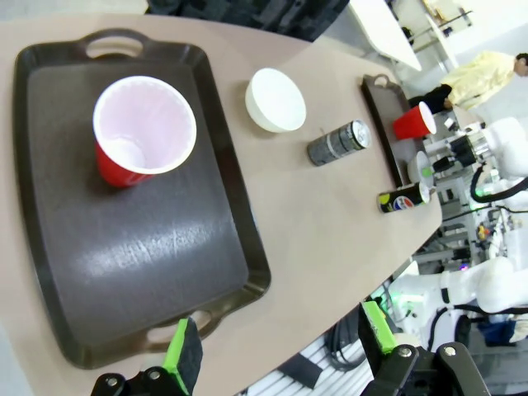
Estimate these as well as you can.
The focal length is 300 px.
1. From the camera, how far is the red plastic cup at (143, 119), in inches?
~12.0 inches
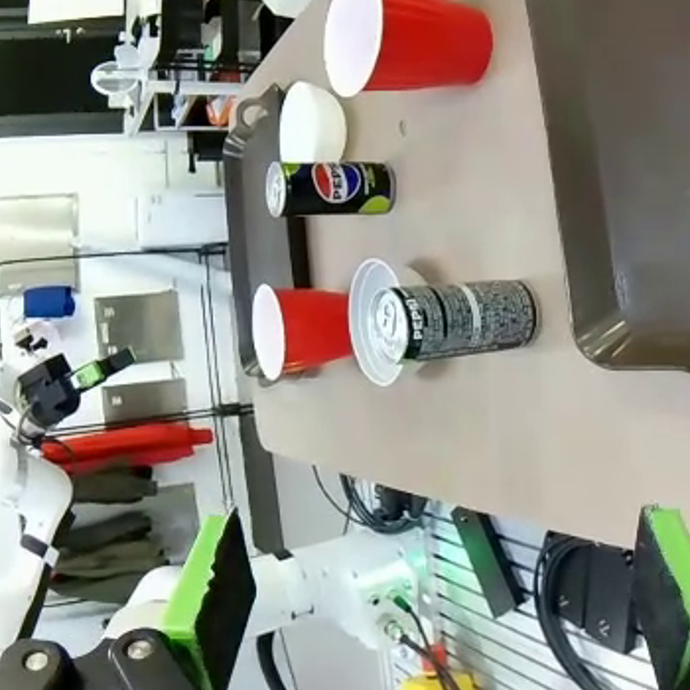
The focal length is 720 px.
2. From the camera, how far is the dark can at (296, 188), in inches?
~24.8 inches
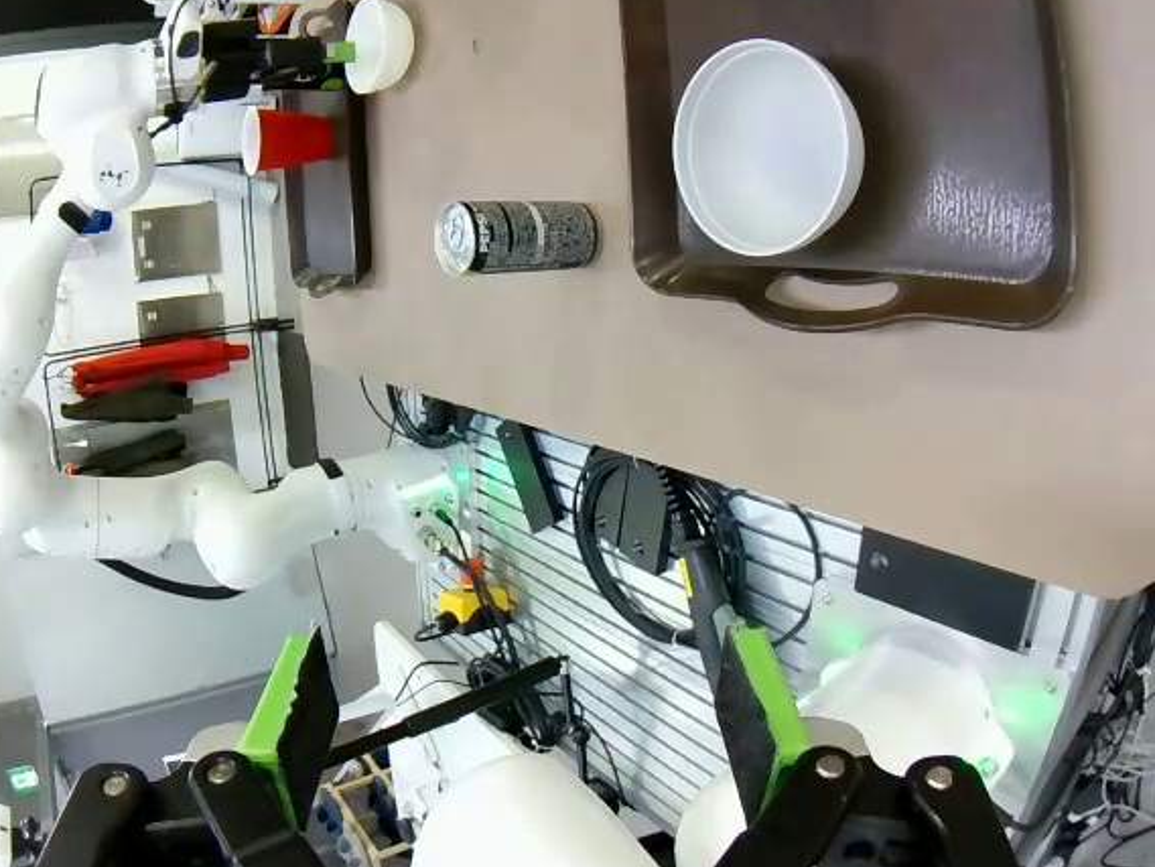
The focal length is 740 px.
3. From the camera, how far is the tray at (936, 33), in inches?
~11.1 inches
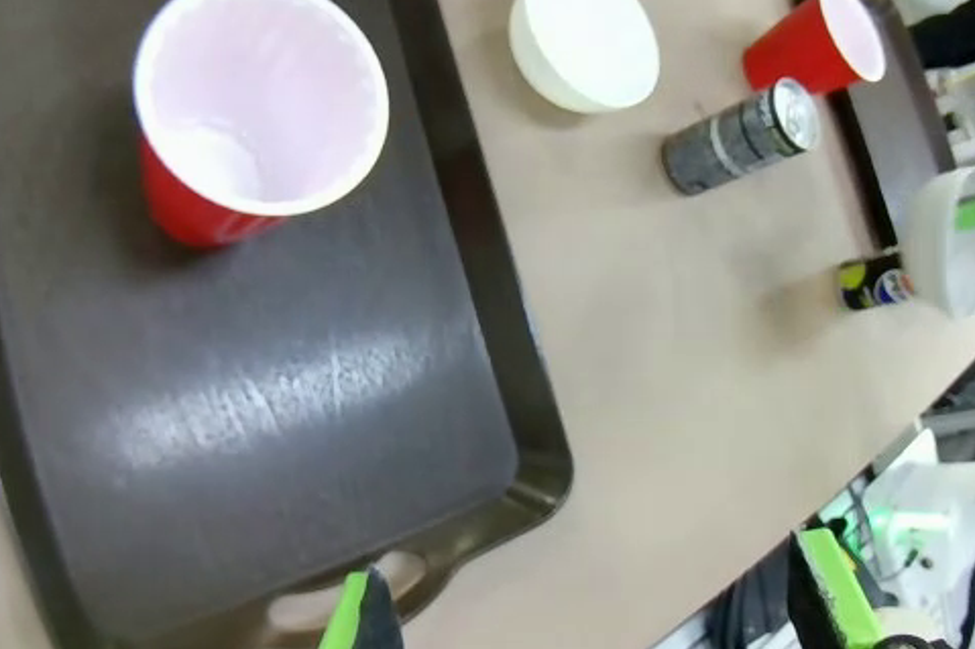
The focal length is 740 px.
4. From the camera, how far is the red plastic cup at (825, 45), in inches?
~23.2 inches
